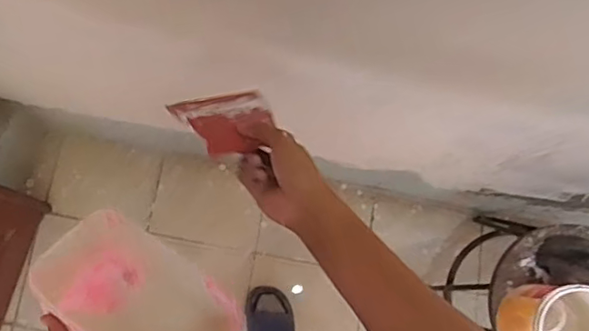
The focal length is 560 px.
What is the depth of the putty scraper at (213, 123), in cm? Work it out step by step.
Edge pixels: (171, 115), (265, 99)
True span ≈ 11.1 cm
Span in the image = √((265 - 171)² + (115 - 99)²) = 95 px
Distance = focal length · true span / span in the image = 560 · 11.1 / 95 = 65.4 cm
